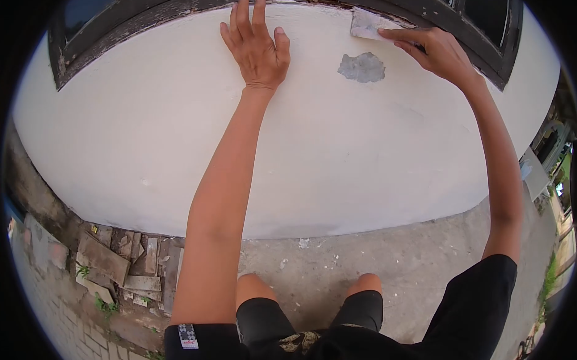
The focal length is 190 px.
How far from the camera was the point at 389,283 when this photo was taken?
728 millimetres

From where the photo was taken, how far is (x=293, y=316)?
25.70 inches

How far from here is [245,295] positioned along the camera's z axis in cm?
54.7

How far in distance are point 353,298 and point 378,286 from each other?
108mm

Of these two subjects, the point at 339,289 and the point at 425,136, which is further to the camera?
the point at 339,289

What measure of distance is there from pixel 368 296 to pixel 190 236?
0.63m

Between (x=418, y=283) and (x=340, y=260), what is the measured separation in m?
0.46

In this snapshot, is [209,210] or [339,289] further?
[339,289]

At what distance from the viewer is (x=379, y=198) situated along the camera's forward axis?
0.64m

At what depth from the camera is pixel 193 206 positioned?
0.686ft

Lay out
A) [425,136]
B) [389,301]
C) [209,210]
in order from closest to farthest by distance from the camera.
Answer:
[209,210]
[425,136]
[389,301]

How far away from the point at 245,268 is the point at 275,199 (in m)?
0.43

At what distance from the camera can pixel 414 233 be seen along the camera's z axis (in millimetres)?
881

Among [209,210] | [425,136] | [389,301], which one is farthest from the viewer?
[389,301]

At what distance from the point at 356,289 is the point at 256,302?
0.37 meters

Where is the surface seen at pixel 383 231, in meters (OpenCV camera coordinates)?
(0.505, 0.275, 0.899)

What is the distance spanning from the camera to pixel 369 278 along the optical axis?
61.5 centimetres

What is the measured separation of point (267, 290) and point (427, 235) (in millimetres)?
924

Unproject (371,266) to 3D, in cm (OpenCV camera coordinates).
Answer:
(40.5, 42.5, 79.6)

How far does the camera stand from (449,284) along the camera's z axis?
183mm

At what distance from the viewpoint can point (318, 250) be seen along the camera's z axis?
84.9 cm

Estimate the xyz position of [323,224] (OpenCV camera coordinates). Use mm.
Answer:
(138, 178, 737)
